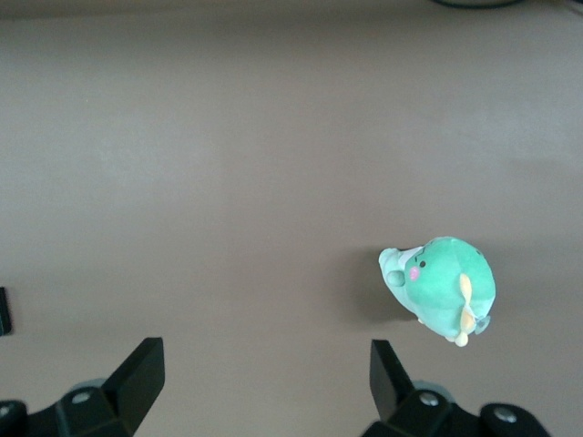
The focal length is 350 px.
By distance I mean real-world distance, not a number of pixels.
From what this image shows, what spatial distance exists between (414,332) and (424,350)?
0.035 metres

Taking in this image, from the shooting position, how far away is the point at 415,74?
55.7cm

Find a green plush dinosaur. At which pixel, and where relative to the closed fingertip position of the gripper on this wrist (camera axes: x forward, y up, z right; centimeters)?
(441, 288), offset (24.7, -2.0, 18.4)

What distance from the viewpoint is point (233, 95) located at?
0.566 meters

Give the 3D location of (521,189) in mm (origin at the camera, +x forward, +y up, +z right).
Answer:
(570, 49, 372)

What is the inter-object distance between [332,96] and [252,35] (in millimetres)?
159

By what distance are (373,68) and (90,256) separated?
1.844 ft

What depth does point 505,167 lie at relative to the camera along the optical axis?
568 millimetres

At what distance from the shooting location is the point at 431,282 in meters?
0.418

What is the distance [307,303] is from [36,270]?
468 millimetres

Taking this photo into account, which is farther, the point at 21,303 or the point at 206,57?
the point at 21,303

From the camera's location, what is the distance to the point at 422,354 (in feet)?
1.969

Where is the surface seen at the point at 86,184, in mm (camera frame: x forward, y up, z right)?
(585, 60, -347)

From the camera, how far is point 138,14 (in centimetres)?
55.7

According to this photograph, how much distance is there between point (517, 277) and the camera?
0.584 metres

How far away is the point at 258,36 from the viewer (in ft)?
1.827
